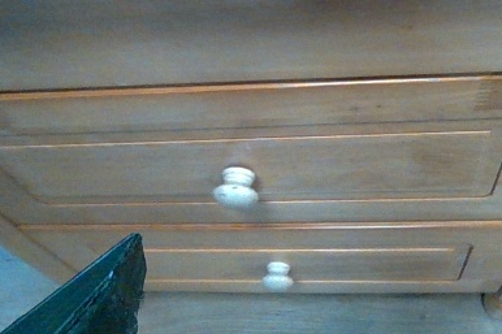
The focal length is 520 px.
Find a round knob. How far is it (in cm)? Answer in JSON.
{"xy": [234, 195], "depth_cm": 27.3}
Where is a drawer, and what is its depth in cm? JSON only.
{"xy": [435, 147], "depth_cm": 26.1}
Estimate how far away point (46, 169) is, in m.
0.296
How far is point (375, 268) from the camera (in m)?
0.408
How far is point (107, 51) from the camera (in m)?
0.209
